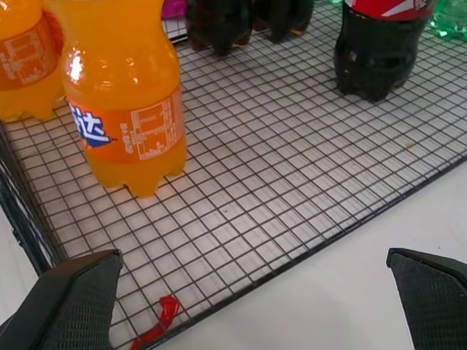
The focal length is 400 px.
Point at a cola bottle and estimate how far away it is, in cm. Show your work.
Position in the image: (386, 10)
Opposite edges: (342, 23), (418, 42)
Apparent size = sqrt((418 - 342)^2 + (42 - 23)^2) = 78 px
Actual size: about 5.4 cm
Distance = focal length * actual size / apparent size = 400 * 5.4 / 78 = 27.7 cm
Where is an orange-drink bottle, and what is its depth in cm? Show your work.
Position in the image: (121, 78)
Opposite edges: (66, 90), (179, 75)
Apparent size = sqrt((179 - 66)^2 + (90 - 75)^2) = 114 px
Actual size: about 5.8 cm
Distance = focal length * actual size / apparent size = 400 * 5.8 / 114 = 20.4 cm
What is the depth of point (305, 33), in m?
0.380
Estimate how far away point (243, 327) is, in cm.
19.1
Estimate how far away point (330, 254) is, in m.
0.217
